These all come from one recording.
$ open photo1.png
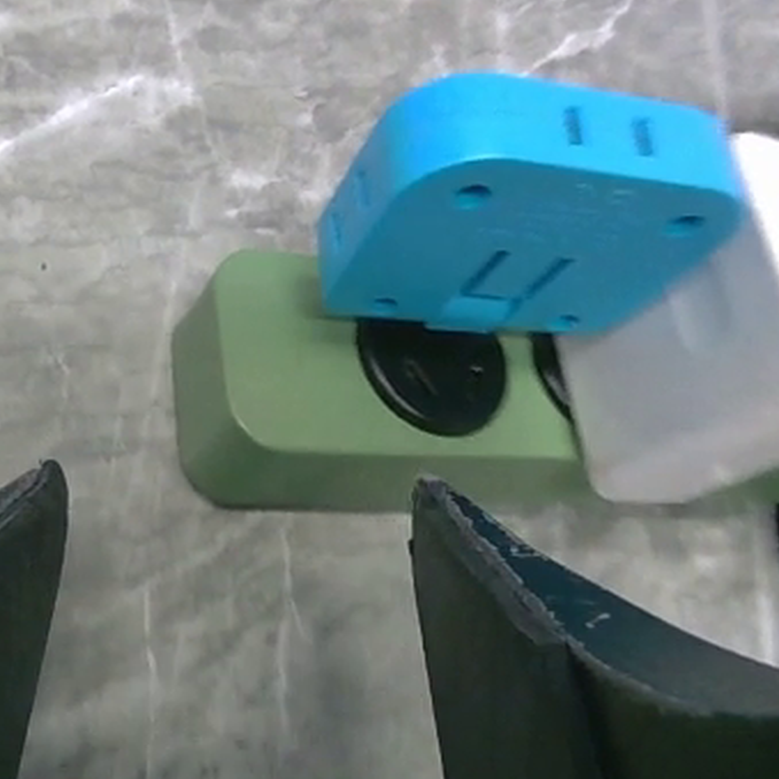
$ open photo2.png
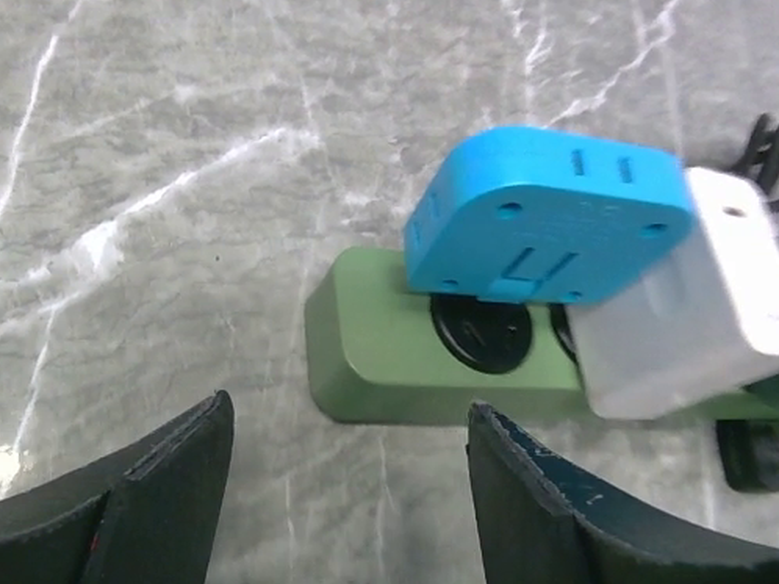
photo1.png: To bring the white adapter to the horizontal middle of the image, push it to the left.
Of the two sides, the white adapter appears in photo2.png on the right.
